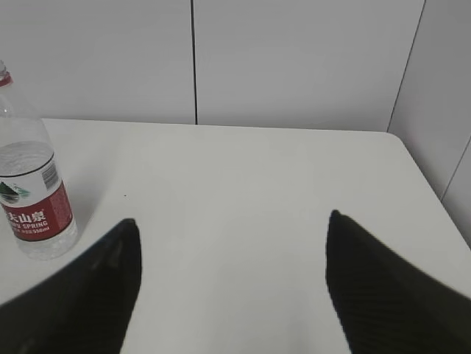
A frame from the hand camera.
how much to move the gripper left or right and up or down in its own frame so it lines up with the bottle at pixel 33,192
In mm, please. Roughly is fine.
196mm to the left, 103mm down.
